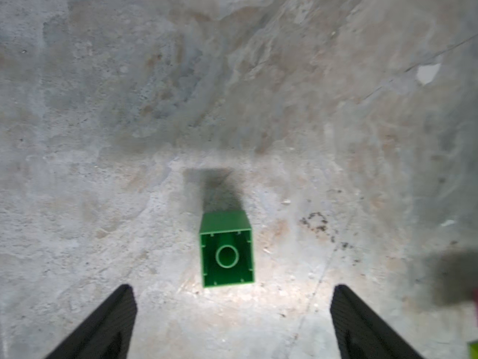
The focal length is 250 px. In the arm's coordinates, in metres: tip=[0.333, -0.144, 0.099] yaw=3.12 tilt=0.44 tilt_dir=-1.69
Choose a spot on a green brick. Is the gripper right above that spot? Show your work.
Green brick: pixel (226, 230)
Going straight down, the gripper lands at: (228, 237)
Offset right in the image ≈ -0.002 m
Offset up in the image ≈ 0.005 m
Image right, in the arm's axes = (cos(yaw), sin(yaw)) = (cos(3.12), sin(3.12)) = (-1.000, 0.022)
Image up, in the arm's axes = (-sin(yaw), cos(yaw)) = (-0.022, -1.000)
Move = offset right × image right + offset up × image up = -0.002 × (-1.000, 0.022) + 0.005 × (-0.022, -1.000) = (0.002, -0.005) m
New position = tip + move = (0.333, -0.144) + (0.002, -0.005) = (0.335, -0.149) m
Distance to move = √(0.002² + (-0.005)²) = 0.005 m
Lined up (within 0.02 m)? 0.005 < 0.02, so yes
